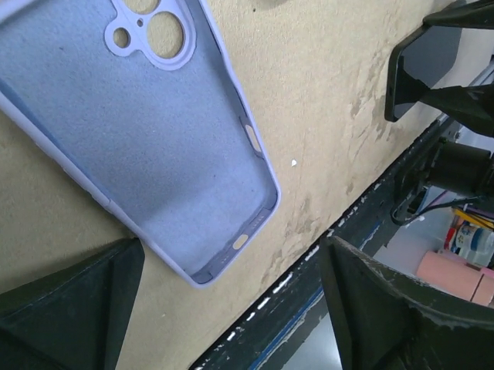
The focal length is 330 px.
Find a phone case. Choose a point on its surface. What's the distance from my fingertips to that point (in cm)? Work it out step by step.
Where the fingertips would meet: pixel (231, 244), depth ≈ 14.8 cm
Phone case: pixel (138, 117), depth ≈ 13.0 cm
Forward = object depth − fingertip depth = 13.0 − 14.8 = -1.8 cm
Right of the fingertips ≈ -3.6 cm
Down from the fingertips ≈ -5.3 cm
Straight-line distance = √(forward² + right² + down²) = √((-1.8)² + (-3.6)² + (-5.3)²) = 6.7 cm
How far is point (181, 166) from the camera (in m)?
0.154
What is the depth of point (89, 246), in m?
0.134
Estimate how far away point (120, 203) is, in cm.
13.8
